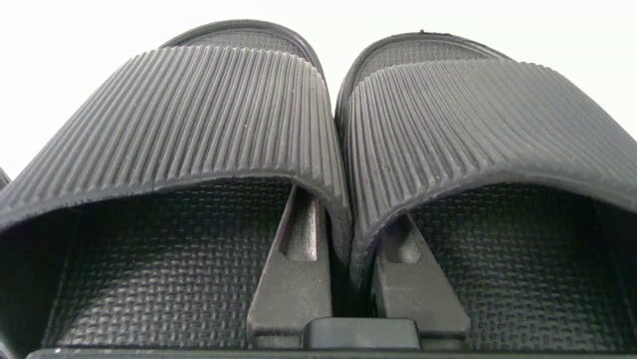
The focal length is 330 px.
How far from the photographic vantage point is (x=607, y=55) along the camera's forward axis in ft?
1.067

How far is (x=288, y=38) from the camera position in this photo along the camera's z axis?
14.7cm

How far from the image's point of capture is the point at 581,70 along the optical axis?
1.064ft

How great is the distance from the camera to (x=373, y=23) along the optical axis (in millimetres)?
351

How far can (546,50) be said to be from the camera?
0.336 m

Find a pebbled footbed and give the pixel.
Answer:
(159,269)

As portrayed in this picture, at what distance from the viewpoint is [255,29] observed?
0.493 feet
